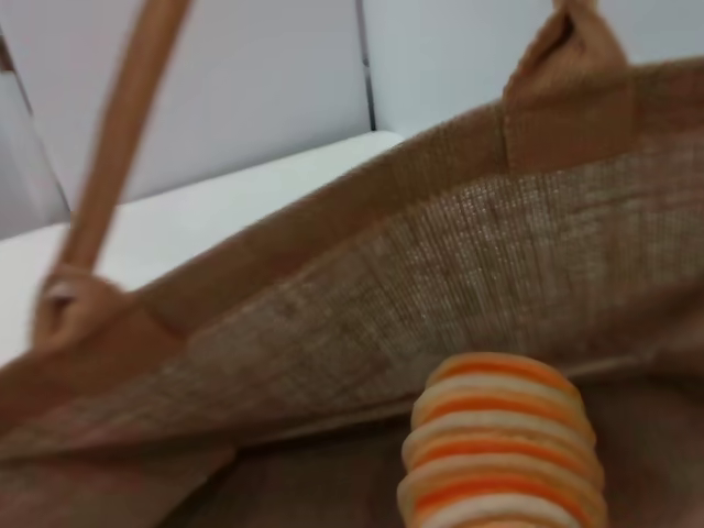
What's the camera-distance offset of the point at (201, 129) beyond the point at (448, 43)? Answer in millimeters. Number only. 113
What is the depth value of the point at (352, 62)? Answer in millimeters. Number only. 855
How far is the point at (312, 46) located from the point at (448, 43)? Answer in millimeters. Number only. 202
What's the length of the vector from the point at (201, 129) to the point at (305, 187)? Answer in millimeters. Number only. 153
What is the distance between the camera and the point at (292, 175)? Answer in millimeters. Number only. 800
